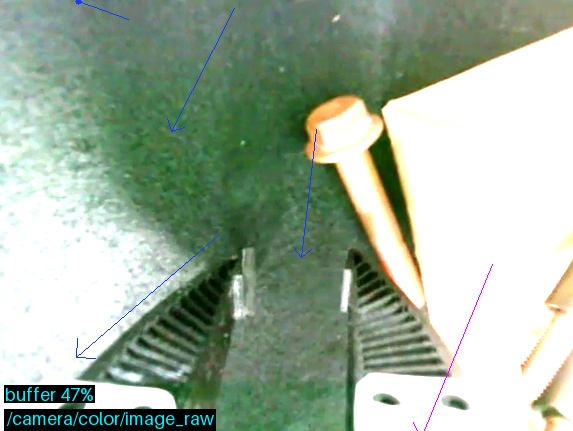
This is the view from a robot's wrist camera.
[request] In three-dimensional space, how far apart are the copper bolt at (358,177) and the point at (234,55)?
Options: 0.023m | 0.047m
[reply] 0.047m
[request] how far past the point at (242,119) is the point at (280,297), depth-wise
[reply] 0.024m
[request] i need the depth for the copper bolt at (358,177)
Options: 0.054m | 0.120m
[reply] 0.120m
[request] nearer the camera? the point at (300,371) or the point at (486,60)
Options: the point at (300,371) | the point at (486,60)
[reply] the point at (486,60)
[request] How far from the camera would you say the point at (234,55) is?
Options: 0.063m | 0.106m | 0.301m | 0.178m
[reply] 0.106m
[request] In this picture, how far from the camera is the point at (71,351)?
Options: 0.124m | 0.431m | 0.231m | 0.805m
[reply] 0.124m
